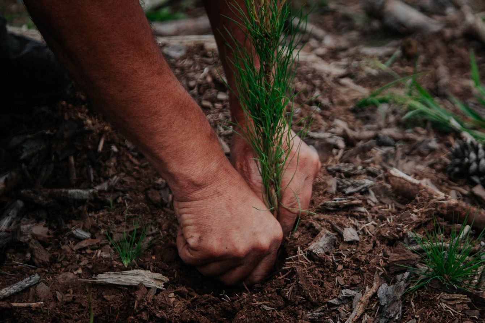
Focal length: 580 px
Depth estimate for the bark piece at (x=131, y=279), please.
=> 551 millimetres
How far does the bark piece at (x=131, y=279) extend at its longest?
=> 84 millimetres
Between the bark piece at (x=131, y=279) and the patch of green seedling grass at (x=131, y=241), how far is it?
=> 47 millimetres
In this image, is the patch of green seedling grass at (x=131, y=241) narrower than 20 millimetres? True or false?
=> False
